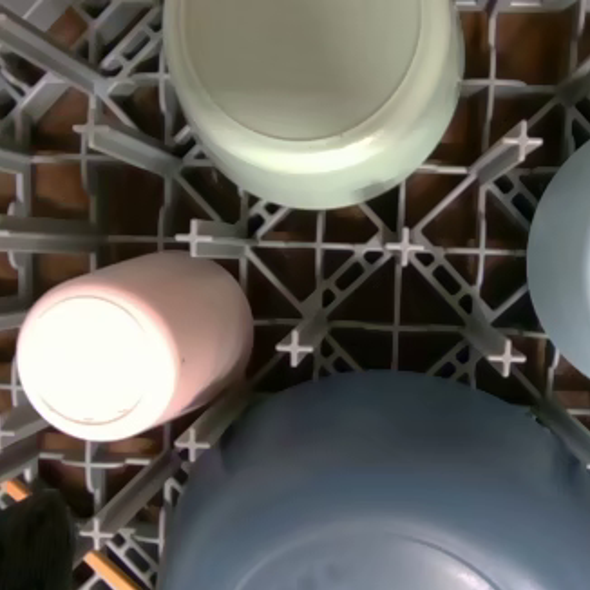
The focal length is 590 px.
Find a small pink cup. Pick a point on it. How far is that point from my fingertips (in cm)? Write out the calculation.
Where the fingertips would meet: at (348, 539), depth ≈ 9.5 cm
Small pink cup: at (134, 341), depth ≈ 19.5 cm
Forward = object depth - fingertip depth = 19.5 - 9.5 = 10.0 cm
Right of the fingertips ≈ -7.1 cm
Down from the fingertips ≈ -2.9 cm
Total distance = √(forward² + right² + down²) = √(10.0² + (-7.1)² + (-2.9)²) = 12.6 cm
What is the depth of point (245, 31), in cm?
19.4
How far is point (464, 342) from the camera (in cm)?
28.6
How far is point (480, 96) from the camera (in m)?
0.27
